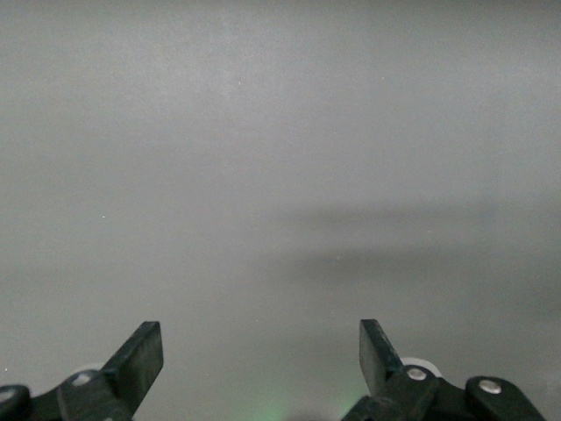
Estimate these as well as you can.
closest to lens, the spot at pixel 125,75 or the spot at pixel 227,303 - the spot at pixel 125,75
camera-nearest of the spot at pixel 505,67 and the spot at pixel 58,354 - the spot at pixel 505,67
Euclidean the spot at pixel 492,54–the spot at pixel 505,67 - 0.029 meters
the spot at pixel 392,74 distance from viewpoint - 0.509 meters
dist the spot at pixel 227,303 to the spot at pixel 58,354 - 0.347 meters
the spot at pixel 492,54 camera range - 0.499 meters
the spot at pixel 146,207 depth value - 0.567 meters
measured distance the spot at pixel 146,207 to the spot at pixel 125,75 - 0.207 meters
